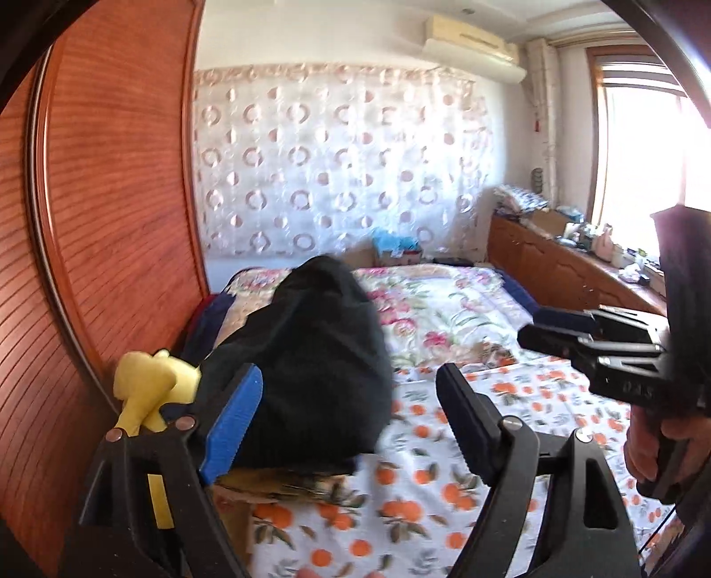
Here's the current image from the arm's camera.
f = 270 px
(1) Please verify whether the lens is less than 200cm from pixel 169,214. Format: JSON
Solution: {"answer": true}
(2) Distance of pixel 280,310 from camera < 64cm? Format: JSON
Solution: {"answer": true}
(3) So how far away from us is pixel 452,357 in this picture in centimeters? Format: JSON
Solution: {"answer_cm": 82.8}
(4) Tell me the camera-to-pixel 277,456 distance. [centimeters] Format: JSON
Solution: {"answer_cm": 18.8}
